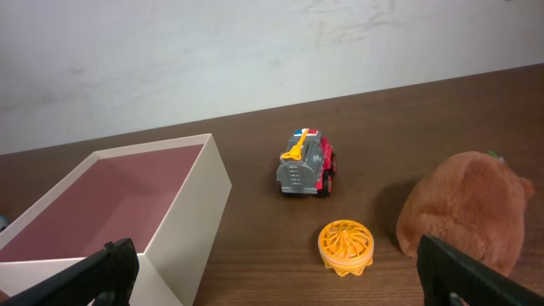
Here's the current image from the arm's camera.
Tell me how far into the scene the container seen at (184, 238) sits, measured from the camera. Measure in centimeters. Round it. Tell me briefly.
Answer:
In this image, the depth of the container seen at (184, 238) is roughly 27 centimeters.
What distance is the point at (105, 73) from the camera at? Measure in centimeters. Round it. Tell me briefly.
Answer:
The point at (105, 73) lies at roughly 63 centimeters from the camera.
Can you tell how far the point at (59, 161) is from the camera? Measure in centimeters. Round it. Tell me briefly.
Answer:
The z-distance from the camera to the point at (59, 161) is 65 centimeters.
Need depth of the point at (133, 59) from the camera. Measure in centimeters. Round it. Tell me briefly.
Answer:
The point at (133, 59) is at a depth of 60 centimeters.
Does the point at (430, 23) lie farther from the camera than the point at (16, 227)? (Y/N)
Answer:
Y
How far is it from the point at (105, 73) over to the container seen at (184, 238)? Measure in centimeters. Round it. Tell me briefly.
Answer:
Between the point at (105, 73) and the container seen at (184, 238), the distance is 53 centimeters.
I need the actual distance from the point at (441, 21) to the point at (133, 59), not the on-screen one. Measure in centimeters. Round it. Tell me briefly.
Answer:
The point at (441, 21) and the point at (133, 59) sit about 63 centimeters from each other.
